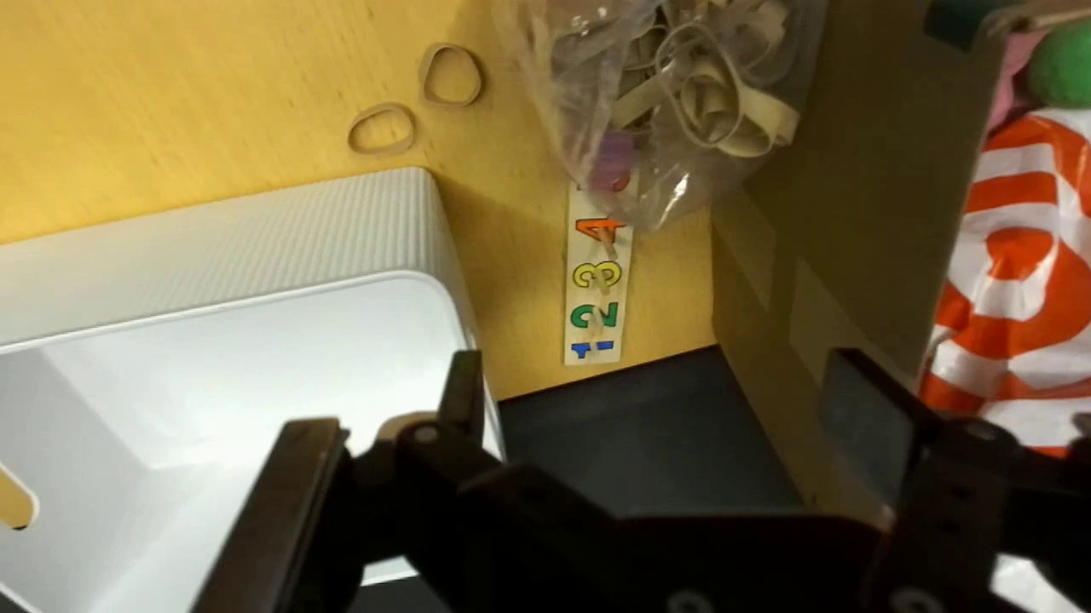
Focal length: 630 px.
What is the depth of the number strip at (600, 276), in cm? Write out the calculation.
True span ~ 5.4 cm
Edges: (566, 276), (628, 277)
Span in pixels = sqrt((628 - 566)**2 + (277 - 276)**2) = 62 px
Depth = focal length * true span / span in pixels = 630 * 5.4 / 62 = 54.9 cm
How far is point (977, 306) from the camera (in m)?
0.376
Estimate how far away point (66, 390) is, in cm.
54.6
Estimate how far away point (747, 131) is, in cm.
29.5
